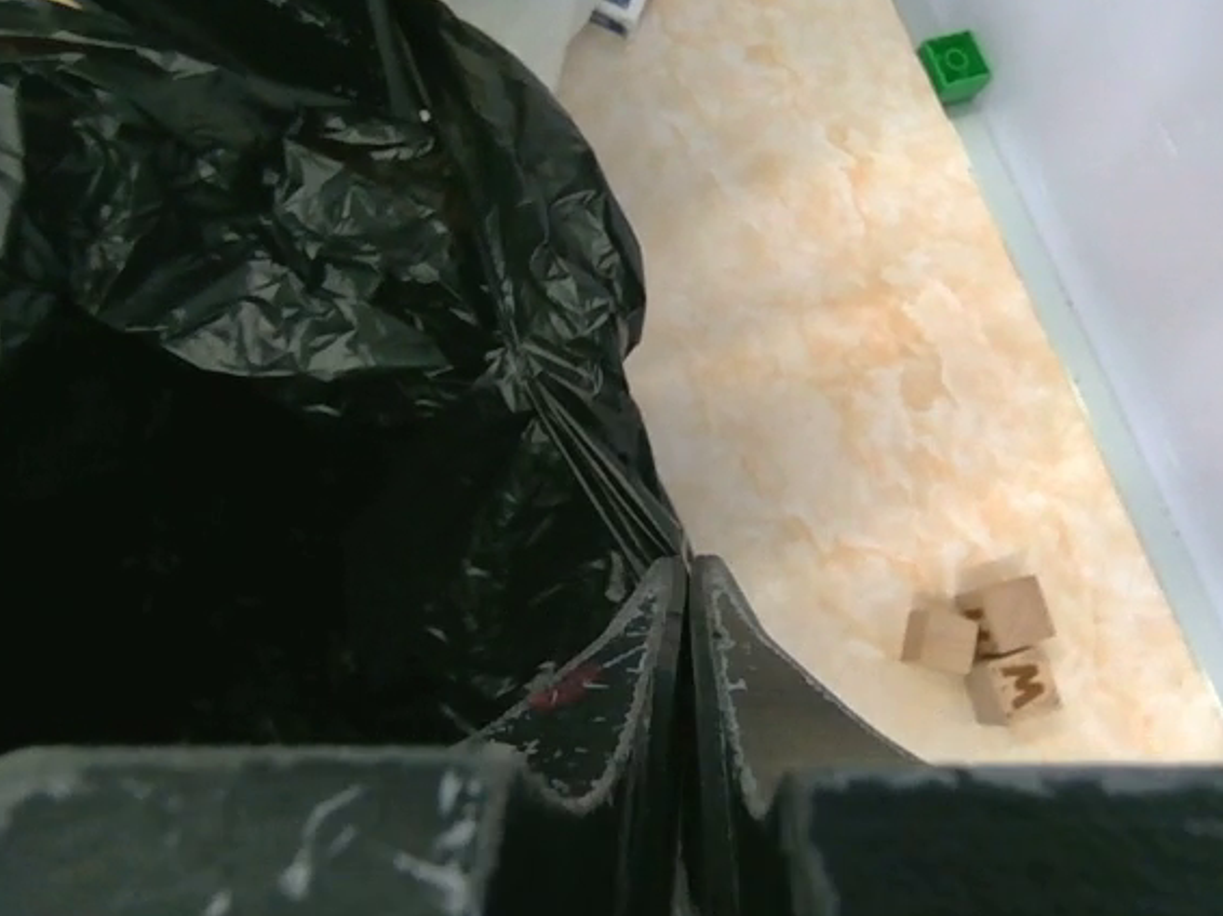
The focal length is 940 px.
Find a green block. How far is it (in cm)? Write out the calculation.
Location: (956, 65)
Edge pixels: (940, 34), (972, 98)
Size in the image = √((972 - 940)² + (98 - 34)²) = 72 px
Real size ≈ 4.1 cm
Distance = focal length × real size / size in the image = 940 × 4.1 / 72 = 53.5 cm
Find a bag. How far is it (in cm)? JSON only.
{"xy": [230, 249], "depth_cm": 16.5}
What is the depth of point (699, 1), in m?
0.512
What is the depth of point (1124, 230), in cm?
48.4
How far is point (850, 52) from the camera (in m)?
0.524
